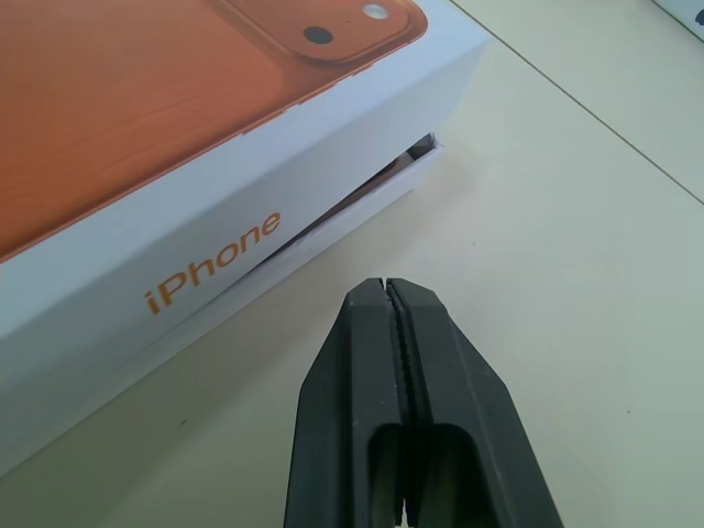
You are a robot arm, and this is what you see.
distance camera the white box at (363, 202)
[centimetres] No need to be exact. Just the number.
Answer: 13
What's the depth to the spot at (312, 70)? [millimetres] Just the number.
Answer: 101
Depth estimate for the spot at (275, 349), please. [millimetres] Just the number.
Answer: 113
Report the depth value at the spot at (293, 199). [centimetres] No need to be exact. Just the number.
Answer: 10
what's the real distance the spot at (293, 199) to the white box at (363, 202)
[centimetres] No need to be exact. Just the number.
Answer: 4
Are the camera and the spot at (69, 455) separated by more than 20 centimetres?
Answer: Nope.
